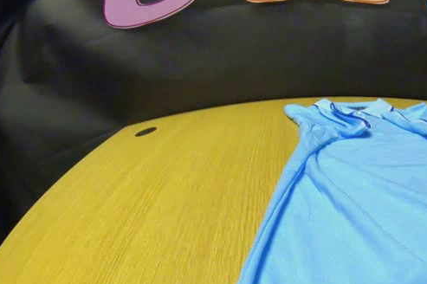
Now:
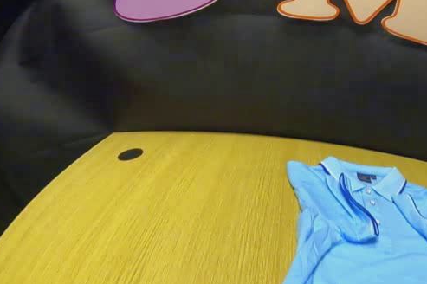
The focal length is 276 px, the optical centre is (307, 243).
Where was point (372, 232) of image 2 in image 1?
[364, 127]
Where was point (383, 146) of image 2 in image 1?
[370, 92]
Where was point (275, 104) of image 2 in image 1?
[264, 72]
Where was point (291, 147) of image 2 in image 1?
[288, 102]
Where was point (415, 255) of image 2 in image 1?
[409, 141]
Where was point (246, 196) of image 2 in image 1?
[253, 130]
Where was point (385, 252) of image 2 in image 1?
[381, 140]
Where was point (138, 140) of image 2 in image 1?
[150, 123]
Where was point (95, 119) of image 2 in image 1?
[107, 116]
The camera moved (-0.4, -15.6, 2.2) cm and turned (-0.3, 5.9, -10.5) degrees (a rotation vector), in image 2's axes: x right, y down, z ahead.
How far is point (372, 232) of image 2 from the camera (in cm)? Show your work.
Same point in image 1: (364, 127)
Lens distortion: too large to triangulate
Depth by eye ≈ 33.5 cm
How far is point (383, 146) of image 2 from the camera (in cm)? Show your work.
Same point in image 1: (370, 92)
Lens distortion: too large to triangulate
Depth by eye ≈ 59.7 cm
